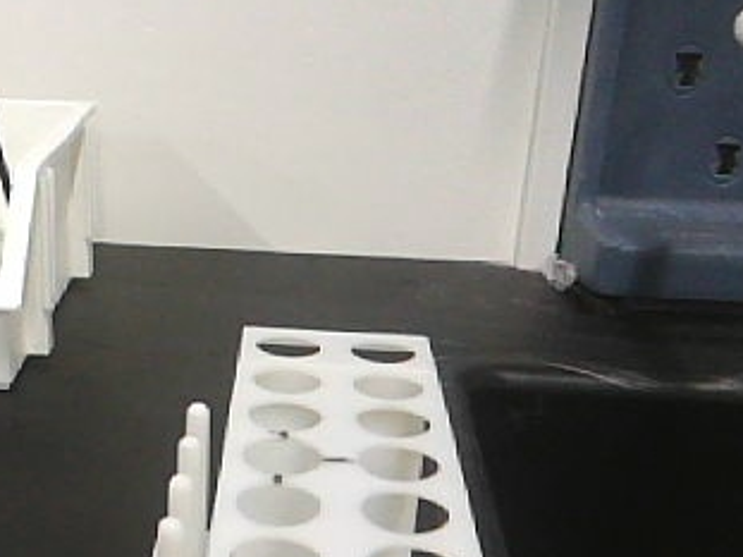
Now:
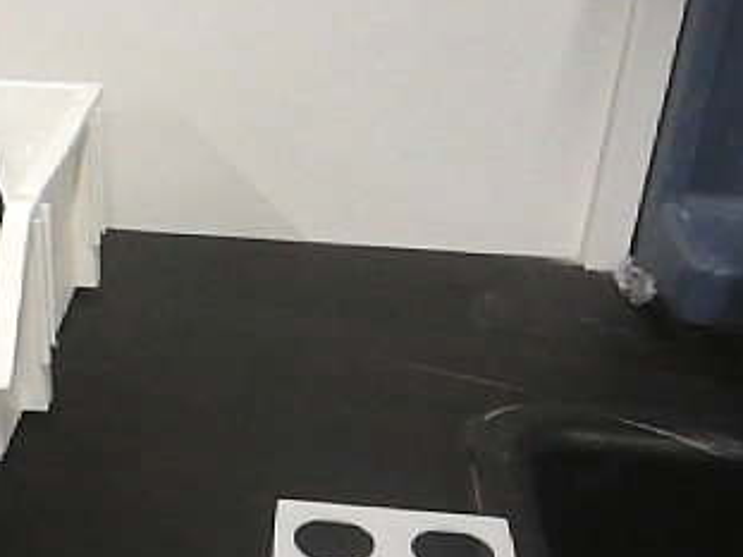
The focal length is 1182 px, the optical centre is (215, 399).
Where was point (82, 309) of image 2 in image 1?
[77, 293]
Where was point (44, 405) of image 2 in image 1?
[45, 350]
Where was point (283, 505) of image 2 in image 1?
[247, 330]
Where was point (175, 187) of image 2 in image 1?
[158, 205]
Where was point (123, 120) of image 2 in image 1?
[112, 146]
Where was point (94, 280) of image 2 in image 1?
[87, 272]
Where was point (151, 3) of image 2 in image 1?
[137, 43]
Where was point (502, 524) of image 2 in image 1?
[424, 339]
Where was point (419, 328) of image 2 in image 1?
[372, 307]
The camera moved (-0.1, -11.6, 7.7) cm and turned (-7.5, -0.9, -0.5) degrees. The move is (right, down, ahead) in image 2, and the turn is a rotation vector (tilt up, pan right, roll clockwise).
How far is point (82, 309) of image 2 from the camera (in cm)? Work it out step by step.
Match in image 1: (77, 293)
Lens distortion: small
Without the rotation = (77, 293) rotated by (7.5, 0.9, 0.5) degrees = (95, 133)
Parallax in y = 133 - 309 = -176 px
Pixels from centre = 133 - 399 = -266 px
Depth = (focal length * move down - pixels from centre * move ahead) / parallax = (1182 * (-11.6) - (-266) * 7.7) / (-176) = (-13711.2 - (-2048.2)) / (-176) = -11663 / (-176) = 66.3 cm
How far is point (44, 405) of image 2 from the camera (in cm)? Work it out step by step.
Match in image 1: (45, 350)
Lens distortion: small
Without the rotation = (45, 350) rotated by (7.5, 0.9, 0.5) degrees = (63, 192)
Parallax in y = 192 - 405 = -213 px
Pixels from centre = 192 - 399 = -207 px
Depth = (focal length * move down - pixels from centre * move ahead) / parallax = (1182 * (-11.6) - (-207) * 7.7) / (-213) = (-13711.2 - (-1593.9)) / (-213) = -12117.3 / (-213) = 56.9 cm
